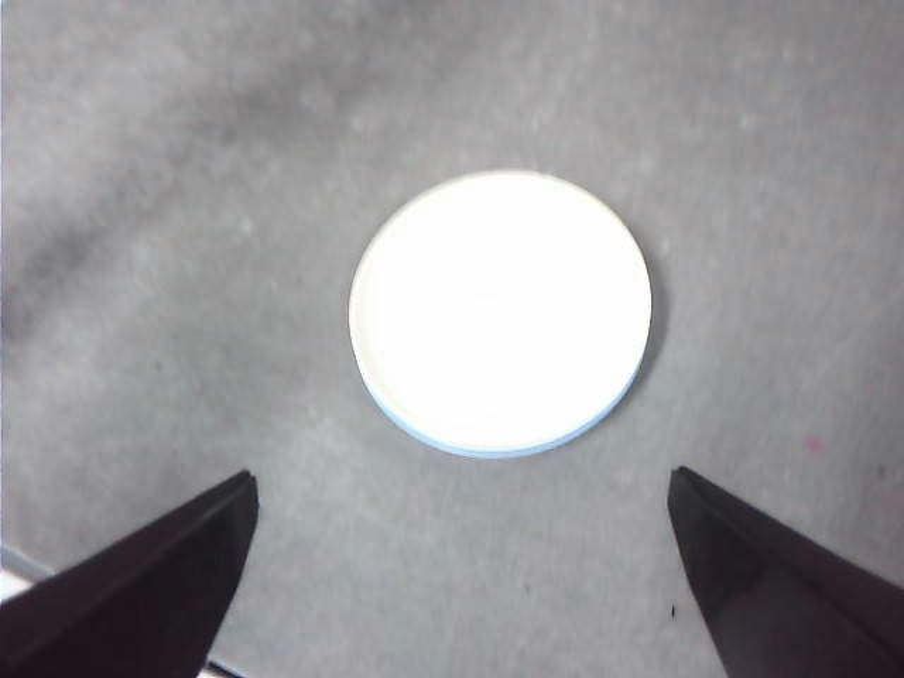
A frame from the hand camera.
To grab the white plate seen at 502,310, do I steer left or right? Reply in plain English.
Answer:
Horizontally, the white plate seen at 502,310 is offset from the gripper to the right.
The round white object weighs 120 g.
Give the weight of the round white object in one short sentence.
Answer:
The round white object weighs 120 g.
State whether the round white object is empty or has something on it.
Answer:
Empty
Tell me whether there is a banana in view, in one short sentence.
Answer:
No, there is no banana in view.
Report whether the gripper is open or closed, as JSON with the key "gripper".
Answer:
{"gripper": "open"}
How far from the camera would you say the spot seen at 466,445 is? [metres] A rough figure will do. Reply in plain English.
Answer:
The spot seen at 466,445 has a depth from the camera of 0.41 m.
How much approach distance remains between the fingertips and the white plate seen at 502,310? [metres] A rough figure will do. Reply in plain English.
Answer:
Counting only the direction the gripper points, the white plate seen at 502,310 is ahead of the jaw tips by 0.33 m.
